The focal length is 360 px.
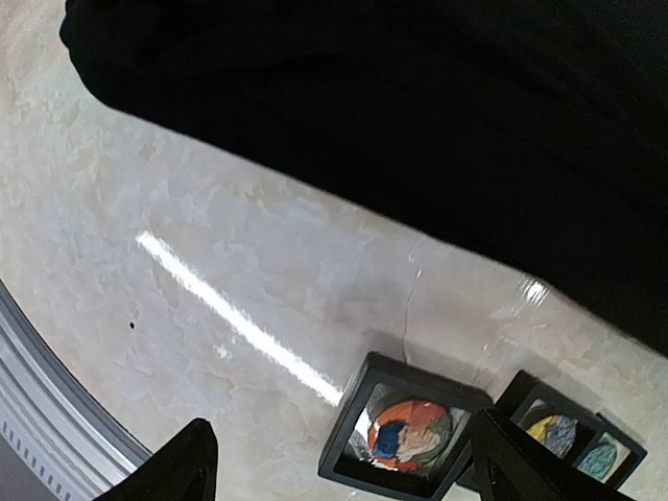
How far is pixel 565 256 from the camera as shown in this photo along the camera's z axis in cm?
14.9

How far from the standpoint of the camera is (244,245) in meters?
0.17

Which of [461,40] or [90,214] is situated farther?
[90,214]

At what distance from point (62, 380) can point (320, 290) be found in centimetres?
19.8

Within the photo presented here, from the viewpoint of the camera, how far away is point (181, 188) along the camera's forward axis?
172mm

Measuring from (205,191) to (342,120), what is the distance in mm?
77

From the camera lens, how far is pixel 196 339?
0.18 m

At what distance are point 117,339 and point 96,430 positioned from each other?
3.14 inches

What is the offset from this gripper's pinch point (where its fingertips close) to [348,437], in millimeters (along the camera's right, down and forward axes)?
(4, 38, 64)

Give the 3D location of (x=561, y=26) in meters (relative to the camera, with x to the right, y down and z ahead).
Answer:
(0.124, -0.124, 0.142)

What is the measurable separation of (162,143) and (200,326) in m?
0.10

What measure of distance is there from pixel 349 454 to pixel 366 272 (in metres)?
0.10

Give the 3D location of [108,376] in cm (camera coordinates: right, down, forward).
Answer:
(-14.4, 7.9, 18.2)

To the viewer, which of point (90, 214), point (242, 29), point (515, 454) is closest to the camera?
point (515, 454)

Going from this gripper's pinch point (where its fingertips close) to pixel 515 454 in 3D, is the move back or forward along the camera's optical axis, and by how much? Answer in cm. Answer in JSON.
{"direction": "back", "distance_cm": 3.0}

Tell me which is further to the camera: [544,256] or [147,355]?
[147,355]

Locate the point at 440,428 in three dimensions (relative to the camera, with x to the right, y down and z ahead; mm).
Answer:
(52, 88, 157)

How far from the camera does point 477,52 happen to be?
143mm

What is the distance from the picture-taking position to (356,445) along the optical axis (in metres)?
0.17

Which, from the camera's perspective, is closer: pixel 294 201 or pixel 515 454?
pixel 515 454

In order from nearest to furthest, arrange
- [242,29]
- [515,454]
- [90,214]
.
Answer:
[515,454]
[242,29]
[90,214]

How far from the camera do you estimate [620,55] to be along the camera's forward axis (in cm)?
14.0

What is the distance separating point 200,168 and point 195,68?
0.172ft

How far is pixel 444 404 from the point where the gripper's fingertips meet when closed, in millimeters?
81

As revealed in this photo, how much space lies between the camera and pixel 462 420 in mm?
155

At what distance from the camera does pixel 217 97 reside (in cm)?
14.9

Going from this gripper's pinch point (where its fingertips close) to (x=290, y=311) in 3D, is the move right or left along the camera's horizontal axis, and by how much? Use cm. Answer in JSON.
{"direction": "left", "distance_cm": 2.4}
